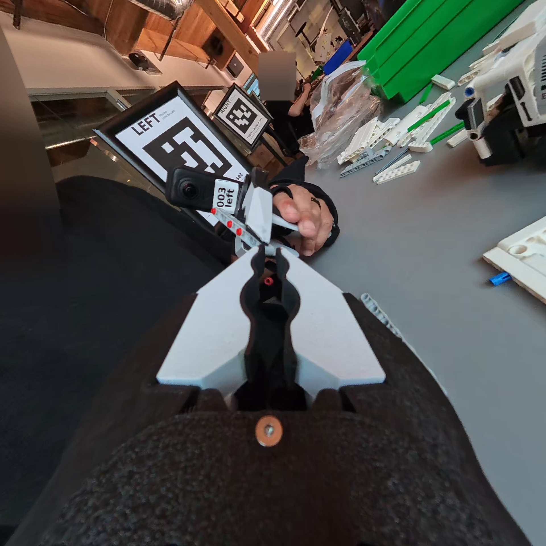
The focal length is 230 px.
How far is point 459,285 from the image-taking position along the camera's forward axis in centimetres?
14.5

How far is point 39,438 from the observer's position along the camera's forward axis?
0.616 ft

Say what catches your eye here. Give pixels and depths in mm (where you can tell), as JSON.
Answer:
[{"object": "loose grey beam", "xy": [378, 310]}, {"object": "small red pin", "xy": [268, 280], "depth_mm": 239}, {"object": "green bin", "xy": [428, 44], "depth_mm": 347}]

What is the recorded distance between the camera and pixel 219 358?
6.9 cm

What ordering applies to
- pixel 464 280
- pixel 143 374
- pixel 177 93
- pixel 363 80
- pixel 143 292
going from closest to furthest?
pixel 143 374 → pixel 464 280 → pixel 143 292 → pixel 363 80 → pixel 177 93

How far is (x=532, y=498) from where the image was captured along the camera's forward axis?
0.08m

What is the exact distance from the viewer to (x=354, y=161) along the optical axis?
40.1 cm

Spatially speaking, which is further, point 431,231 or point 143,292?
point 143,292

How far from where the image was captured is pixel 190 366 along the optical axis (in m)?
0.07

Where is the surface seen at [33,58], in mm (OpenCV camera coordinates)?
(-2122, -1905, 2031)

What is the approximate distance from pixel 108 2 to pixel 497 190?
472.7 centimetres

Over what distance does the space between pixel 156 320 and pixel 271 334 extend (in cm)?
14.8

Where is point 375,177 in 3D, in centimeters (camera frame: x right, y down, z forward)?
(13.8, -12.9, 30.9)

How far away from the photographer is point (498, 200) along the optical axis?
6.33 inches

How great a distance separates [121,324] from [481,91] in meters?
0.36

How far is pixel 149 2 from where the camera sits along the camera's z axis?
8.161 feet

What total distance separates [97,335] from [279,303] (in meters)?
0.25

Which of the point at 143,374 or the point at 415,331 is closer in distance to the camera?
the point at 143,374
